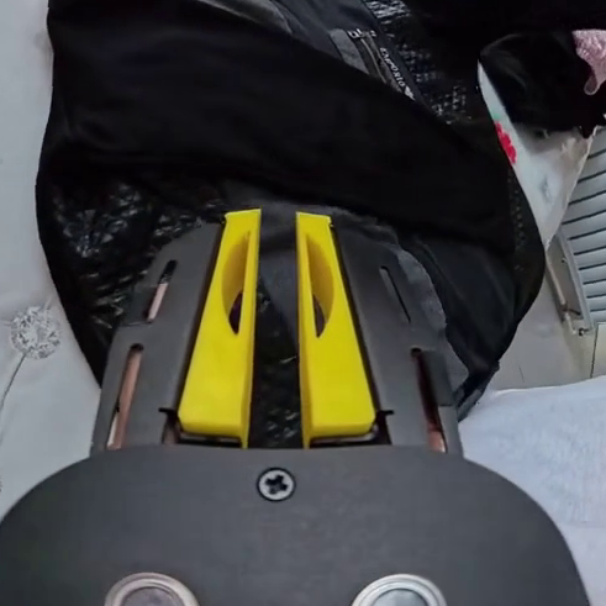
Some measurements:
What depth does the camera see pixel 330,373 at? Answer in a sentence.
Seen from the camera, pixel 330,373 lies at a depth of 7.8 cm.
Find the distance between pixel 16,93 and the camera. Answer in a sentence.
The estimated depth of pixel 16,93 from the camera is 19.0 cm.
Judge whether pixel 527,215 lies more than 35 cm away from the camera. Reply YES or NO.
YES
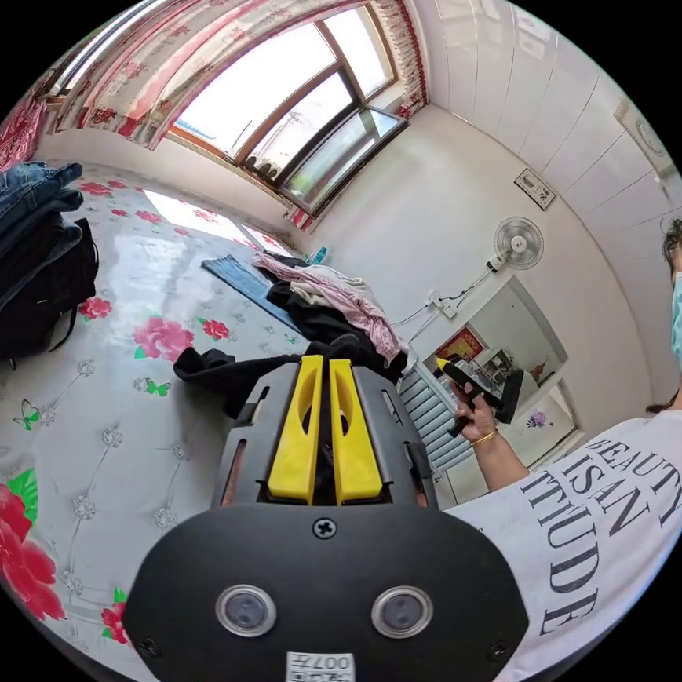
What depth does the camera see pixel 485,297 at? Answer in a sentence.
Seen from the camera, pixel 485,297 lies at a depth of 213.0 cm.
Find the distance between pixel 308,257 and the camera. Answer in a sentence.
The estimated depth of pixel 308,257 from the camera is 263.0 cm.
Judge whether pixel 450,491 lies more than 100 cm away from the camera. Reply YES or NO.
YES
